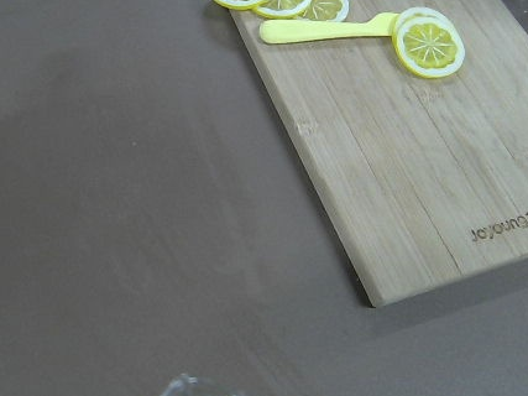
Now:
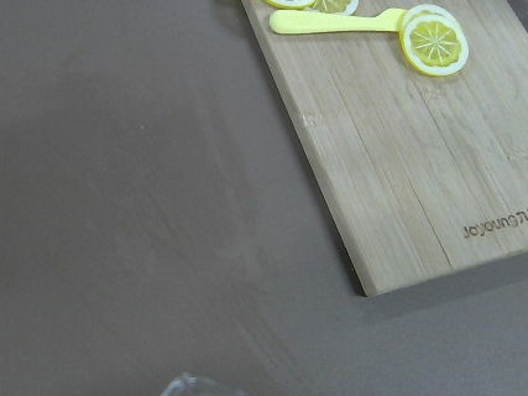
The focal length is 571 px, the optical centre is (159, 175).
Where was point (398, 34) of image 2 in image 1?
[391, 38]
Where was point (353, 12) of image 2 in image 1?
[344, 19]
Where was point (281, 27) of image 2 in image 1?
[271, 37]
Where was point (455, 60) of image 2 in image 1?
[451, 61]
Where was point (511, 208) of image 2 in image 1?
[520, 209]
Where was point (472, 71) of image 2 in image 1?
[470, 71]
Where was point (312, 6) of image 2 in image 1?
[302, 15]
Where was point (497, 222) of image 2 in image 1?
[506, 223]
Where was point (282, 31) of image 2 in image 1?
[273, 41]
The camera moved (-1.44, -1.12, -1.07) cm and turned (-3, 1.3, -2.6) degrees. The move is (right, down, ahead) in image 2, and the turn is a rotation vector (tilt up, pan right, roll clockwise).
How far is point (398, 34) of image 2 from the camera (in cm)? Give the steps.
Match in image 1: (391, 38)
Lens distortion: small
With the camera's turn undone = (391, 38) rotated by (3, -1.3, 2.6) degrees = (386, 18)
Shift in y = 18 - 34 = -16 px
Pixels from centre = 18 - 175 = -157 px
Depth = (focal length × move down - pixels from centre × move ahead) / shift = (571 × (-1.12) - (-157) × (-1.07)) / (-16) = (-639.52 - 167.99) / (-16) = -807.51 / (-16) = 50.5 cm
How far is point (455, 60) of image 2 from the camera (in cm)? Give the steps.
Match in image 1: (451, 61)
Lens distortion: small
With the camera's turn undone = (451, 61) rotated by (3, -1.3, 2.6) degrees = (444, 44)
Shift in y = 44 - 60 = -16 px
Pixels from centre = 44 - 175 = -131 px
Depth = (focal length × move down - pixels from centre × move ahead) / shift = (571 × (-1.12) - (-131) × (-1.07)) / (-16) = (-639.52 - 140.17) / (-16) = -779.69 / (-16) = 48.7 cm
